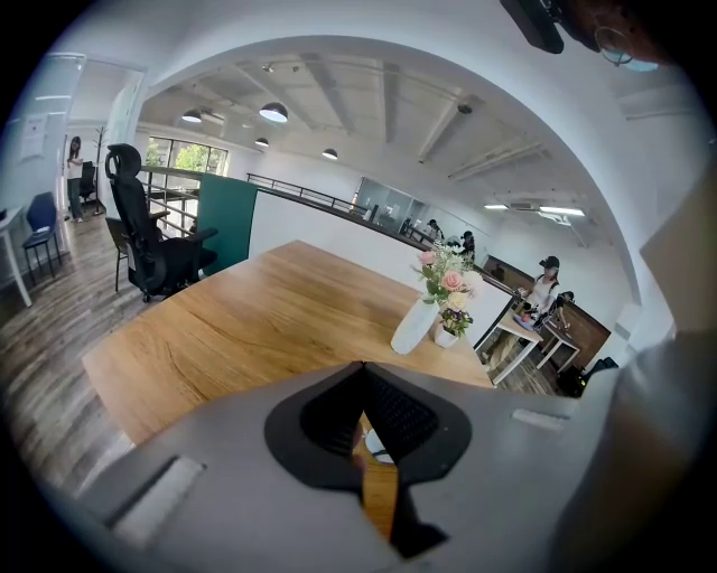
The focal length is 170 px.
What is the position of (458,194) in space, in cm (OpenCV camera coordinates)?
(318.0, -289.1, 472.0)

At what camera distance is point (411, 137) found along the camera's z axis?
3629mm

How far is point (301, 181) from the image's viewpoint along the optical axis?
515.3cm

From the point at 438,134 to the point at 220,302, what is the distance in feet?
15.70

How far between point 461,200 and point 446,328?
5926 millimetres

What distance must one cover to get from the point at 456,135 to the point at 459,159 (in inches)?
39.95

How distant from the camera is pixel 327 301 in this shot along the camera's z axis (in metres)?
0.55

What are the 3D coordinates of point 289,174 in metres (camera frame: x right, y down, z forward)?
(-2.506, -3.790, 5.052)

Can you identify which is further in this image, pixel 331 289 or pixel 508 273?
pixel 508 273

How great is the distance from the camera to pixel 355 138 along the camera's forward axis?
172.28 inches

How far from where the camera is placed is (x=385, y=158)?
4.59 m

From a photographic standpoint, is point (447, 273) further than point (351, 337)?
No

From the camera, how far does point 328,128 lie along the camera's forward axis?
4214 millimetres

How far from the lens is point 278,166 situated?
4.94m

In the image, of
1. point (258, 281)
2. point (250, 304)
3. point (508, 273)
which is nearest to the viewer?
point (250, 304)

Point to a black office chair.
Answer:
(146,240)

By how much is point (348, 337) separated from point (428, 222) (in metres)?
5.69

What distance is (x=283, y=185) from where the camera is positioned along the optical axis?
5213 millimetres
